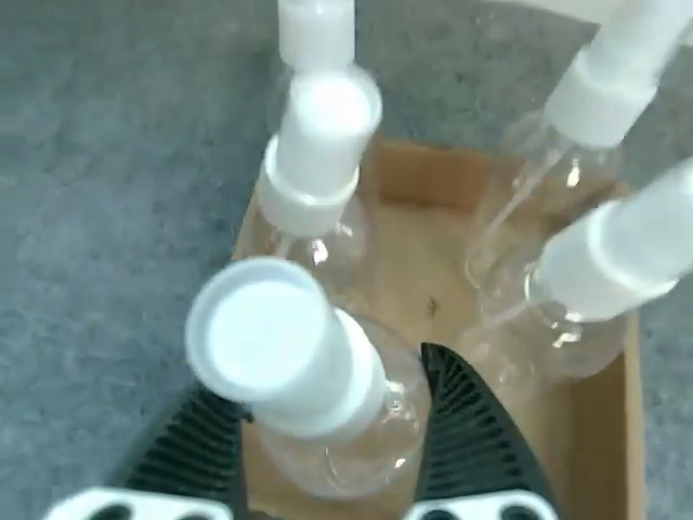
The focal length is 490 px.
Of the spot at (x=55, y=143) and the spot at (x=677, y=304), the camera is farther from the spot at (x=55, y=143).
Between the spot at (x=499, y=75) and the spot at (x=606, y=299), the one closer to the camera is the spot at (x=606, y=299).
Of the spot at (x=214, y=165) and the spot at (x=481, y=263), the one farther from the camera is the spot at (x=214, y=165).
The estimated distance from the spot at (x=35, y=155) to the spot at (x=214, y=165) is 0.101 m.
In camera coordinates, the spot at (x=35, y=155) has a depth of 0.268 m.
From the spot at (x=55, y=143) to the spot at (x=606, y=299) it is 0.287 m.
